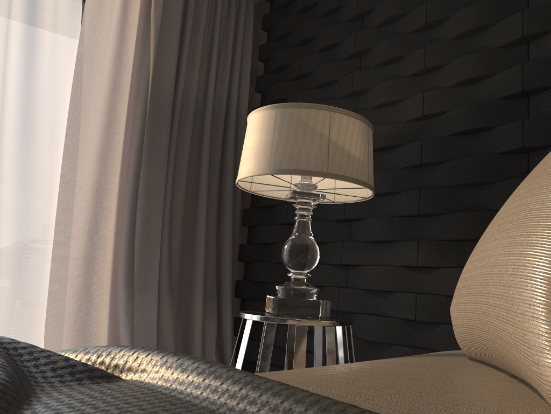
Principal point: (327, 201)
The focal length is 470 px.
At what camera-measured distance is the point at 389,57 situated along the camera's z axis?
2.06m

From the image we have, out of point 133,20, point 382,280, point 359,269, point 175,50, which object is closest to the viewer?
point 382,280

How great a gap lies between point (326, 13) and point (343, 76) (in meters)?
0.42

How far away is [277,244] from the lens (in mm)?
2416

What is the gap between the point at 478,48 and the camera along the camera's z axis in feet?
5.90

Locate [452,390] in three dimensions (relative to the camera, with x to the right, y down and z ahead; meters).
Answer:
(0.12, 0.18, 0.45)

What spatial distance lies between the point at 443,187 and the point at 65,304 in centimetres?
164

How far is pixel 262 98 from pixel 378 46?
0.91 m

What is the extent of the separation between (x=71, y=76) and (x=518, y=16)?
1868 mm

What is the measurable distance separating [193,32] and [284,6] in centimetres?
55

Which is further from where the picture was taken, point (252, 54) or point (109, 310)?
point (252, 54)

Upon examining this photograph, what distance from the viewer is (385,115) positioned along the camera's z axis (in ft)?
6.82

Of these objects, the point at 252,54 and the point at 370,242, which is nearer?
the point at 370,242

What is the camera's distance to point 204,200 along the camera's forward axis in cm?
247

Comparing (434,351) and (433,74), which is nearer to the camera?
(434,351)

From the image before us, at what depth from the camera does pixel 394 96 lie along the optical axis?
79.2 inches

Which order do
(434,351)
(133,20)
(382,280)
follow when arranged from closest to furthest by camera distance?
(434,351) < (382,280) < (133,20)

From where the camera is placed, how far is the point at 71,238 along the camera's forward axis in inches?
80.3

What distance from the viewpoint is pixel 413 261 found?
1.80 m

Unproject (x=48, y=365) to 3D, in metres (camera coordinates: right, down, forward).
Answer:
(-0.19, 0.11, 0.32)

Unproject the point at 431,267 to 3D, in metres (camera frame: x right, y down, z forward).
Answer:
(0.39, 0.24, 1.76)

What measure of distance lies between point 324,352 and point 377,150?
0.91m

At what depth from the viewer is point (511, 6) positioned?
1.72 metres
